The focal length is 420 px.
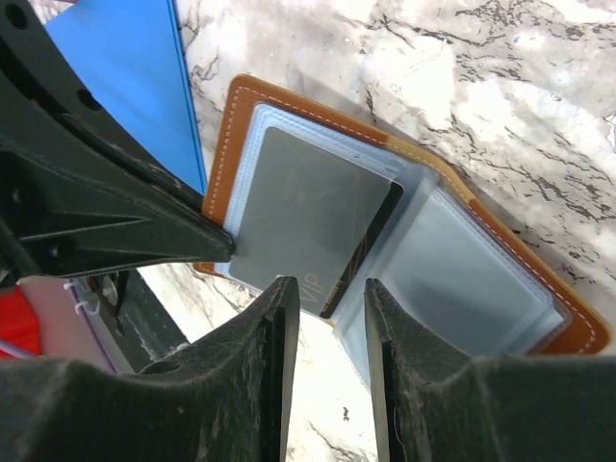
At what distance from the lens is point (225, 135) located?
158 mm

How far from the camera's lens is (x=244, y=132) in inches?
6.09

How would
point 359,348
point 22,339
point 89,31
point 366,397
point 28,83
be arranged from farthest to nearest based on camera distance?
point 22,339, point 89,31, point 366,397, point 359,348, point 28,83

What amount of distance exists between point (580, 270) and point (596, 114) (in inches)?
1.90

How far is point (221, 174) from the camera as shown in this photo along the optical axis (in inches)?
6.63

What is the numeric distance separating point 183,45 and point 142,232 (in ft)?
0.45

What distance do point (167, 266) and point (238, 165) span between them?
8.01 inches

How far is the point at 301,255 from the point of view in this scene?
17.7 centimetres

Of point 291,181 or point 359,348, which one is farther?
point 359,348

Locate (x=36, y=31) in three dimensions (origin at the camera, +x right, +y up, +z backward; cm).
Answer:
(-9.7, 7.1, -15.7)

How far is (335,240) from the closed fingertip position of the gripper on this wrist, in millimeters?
24

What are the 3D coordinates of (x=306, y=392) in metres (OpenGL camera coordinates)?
(-0.001, -0.094, -0.245)

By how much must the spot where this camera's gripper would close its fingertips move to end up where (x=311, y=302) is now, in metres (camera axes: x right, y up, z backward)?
(-0.006, -0.013, -0.040)

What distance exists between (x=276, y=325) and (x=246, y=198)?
0.08 m

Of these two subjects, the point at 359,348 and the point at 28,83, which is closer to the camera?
the point at 28,83

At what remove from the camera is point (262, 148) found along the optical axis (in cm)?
15.4

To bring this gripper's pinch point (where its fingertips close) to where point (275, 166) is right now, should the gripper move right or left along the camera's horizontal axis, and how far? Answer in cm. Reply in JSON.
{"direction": "left", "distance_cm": 2.0}

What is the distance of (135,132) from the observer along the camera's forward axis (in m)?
0.32

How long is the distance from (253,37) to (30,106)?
0.11 meters

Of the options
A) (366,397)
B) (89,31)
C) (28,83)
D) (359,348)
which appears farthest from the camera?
(89,31)

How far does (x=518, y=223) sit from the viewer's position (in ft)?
0.45

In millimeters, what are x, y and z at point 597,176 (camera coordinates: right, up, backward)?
(86, 16, -117)

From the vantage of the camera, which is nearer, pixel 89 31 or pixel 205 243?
pixel 205 243

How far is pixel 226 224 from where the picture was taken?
182 millimetres

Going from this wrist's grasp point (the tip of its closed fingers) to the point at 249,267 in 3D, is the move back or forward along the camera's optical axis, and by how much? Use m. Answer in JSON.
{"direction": "forward", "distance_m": 0.042}

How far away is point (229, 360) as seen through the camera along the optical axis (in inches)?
3.06

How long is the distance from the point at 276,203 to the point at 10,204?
0.10 metres
